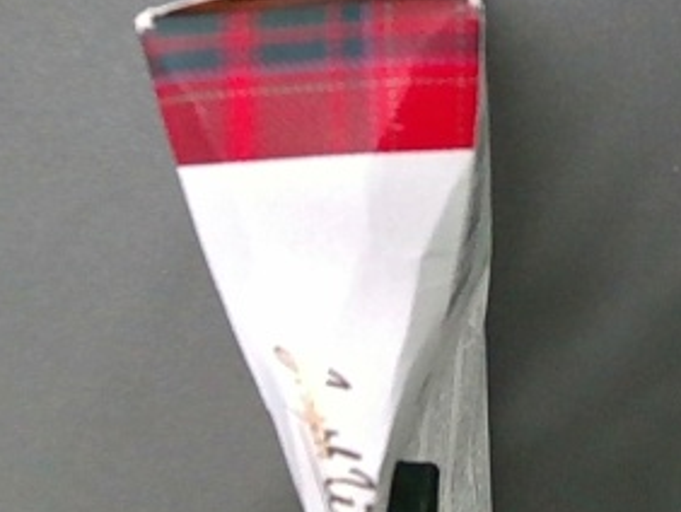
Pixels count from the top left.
Do you think pixel [153, 44] or pixel [513, 119] is closer to the camera? Answer in a sentence.
=> Pixel [153, 44] is closer to the camera.
Is pixel [332, 278] further back in the scene than pixel [515, 143]?
=> no
Range to pixel [648, 179] (cm)? Answer in a sentence.
=> I'd estimate 21.8 cm.
Tell me how far into the scene pixel [97, 358] sits, measured from the camera. I need it in cm. Tell me briefly.
=> Maybe 24.2 cm.
Find the distance between pixel [97, 358] and pixel [332, 278]. I need it in cm. Tell me briefly.
=> Straight line: 12.8 cm.
Distance of pixel [549, 3] from the lens (cm)? Answer in a sentence.
=> Its depth is about 21.1 cm.
